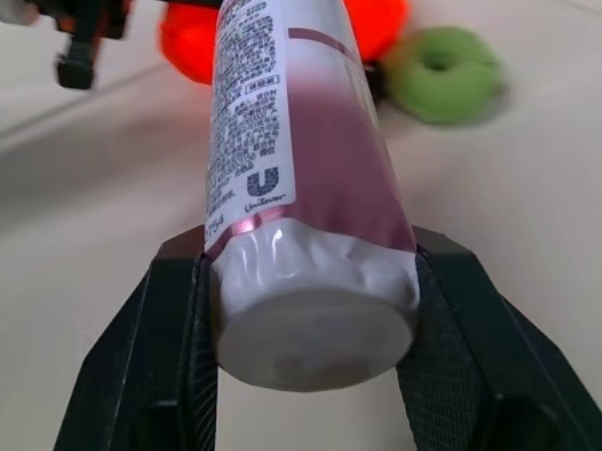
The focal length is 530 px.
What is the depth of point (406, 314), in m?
0.071
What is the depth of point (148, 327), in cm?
6.6
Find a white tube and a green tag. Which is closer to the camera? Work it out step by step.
White tube: pixel (301, 180), depth: about 7.7 cm
Green tag: pixel (443, 74), depth: about 24.2 cm
Depths: 7.7 < 24.2
Closer: white tube
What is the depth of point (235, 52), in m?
0.112
